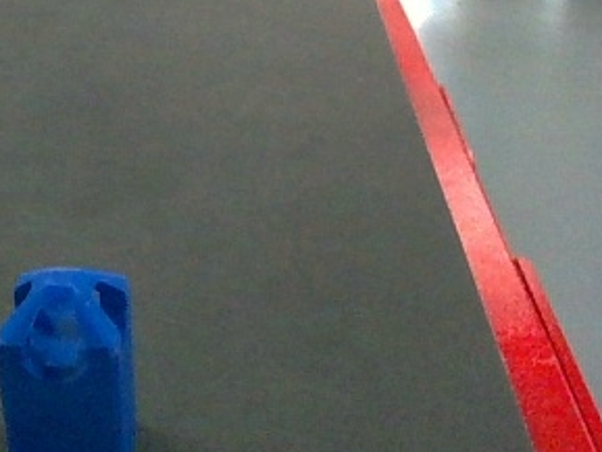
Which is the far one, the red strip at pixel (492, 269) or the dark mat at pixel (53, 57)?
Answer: Probably the dark mat.
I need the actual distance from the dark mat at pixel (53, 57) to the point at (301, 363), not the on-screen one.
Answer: approx 45.7cm
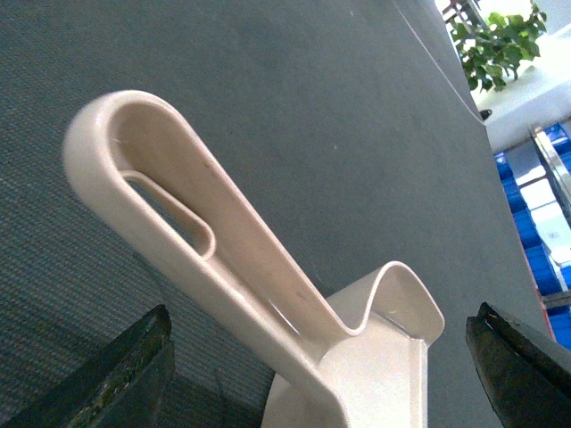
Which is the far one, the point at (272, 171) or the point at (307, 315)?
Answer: Probably the point at (272, 171).
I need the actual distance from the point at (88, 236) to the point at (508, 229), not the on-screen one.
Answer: approx 77.1cm
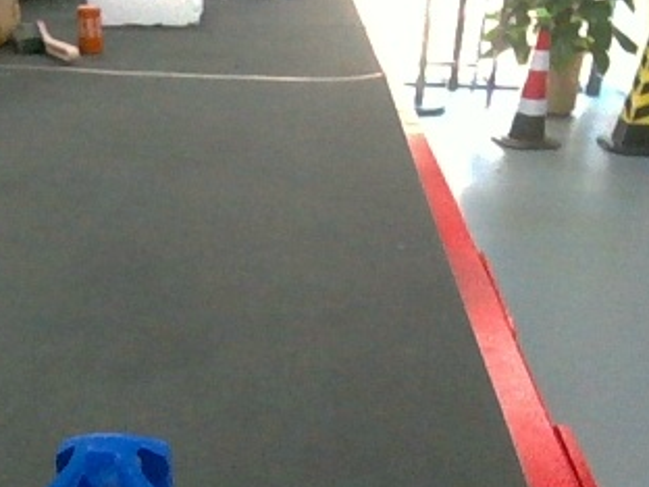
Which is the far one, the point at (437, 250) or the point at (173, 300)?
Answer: Probably the point at (437, 250).
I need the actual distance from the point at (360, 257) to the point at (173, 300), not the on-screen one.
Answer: approx 18.1cm
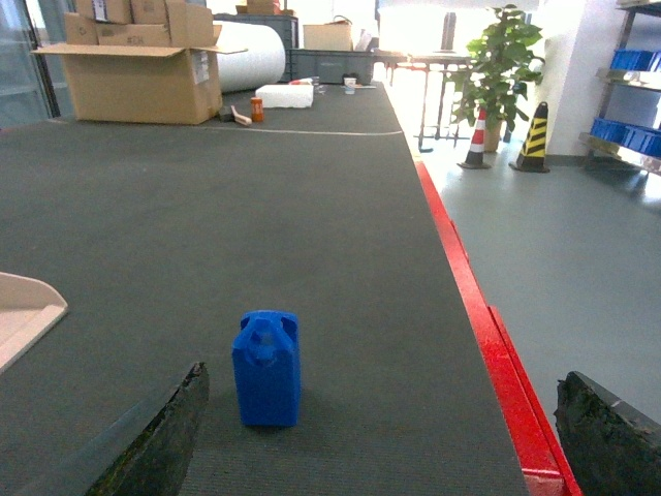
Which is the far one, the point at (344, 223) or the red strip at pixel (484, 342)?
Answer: Probably the point at (344, 223).
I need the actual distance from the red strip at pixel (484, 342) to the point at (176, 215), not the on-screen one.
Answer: approx 54.9cm
